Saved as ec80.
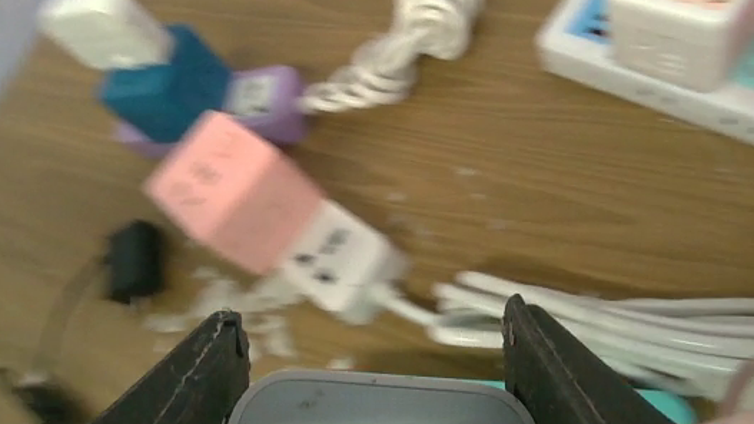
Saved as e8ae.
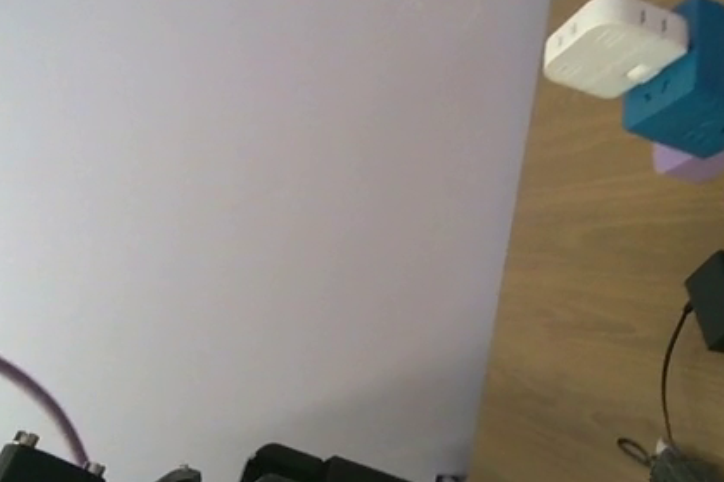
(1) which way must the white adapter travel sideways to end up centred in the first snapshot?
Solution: Right
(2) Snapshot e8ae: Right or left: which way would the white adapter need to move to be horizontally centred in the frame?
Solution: Left
